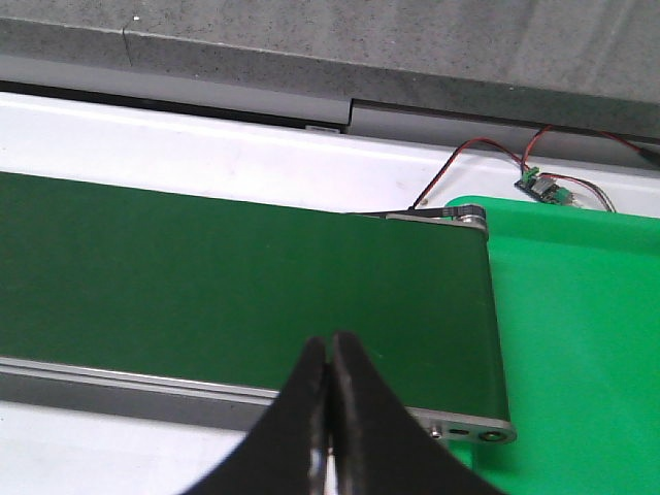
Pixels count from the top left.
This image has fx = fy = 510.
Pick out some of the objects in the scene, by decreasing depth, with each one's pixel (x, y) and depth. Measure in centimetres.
1. small green circuit board: [542, 189]; 51.0 cm
2. dark green board: [578, 292]; 43.8 cm
3. dark green board: [93, 275]; 33.7 cm

